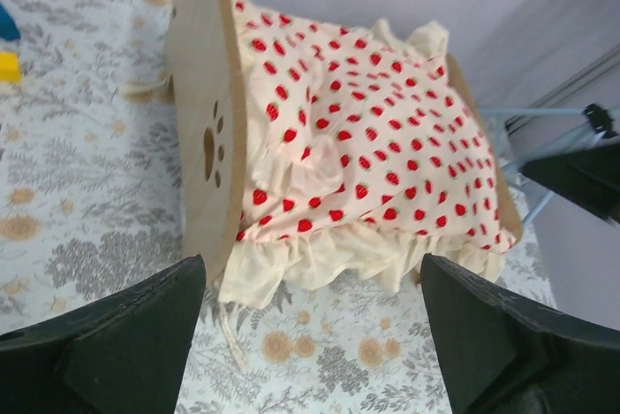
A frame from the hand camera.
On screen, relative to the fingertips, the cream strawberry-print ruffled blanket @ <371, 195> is higher.
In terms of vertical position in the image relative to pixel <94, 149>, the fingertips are further down.
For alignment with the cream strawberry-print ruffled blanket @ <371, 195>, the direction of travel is right.
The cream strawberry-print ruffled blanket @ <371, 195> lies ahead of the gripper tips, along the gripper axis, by 0.215 metres.
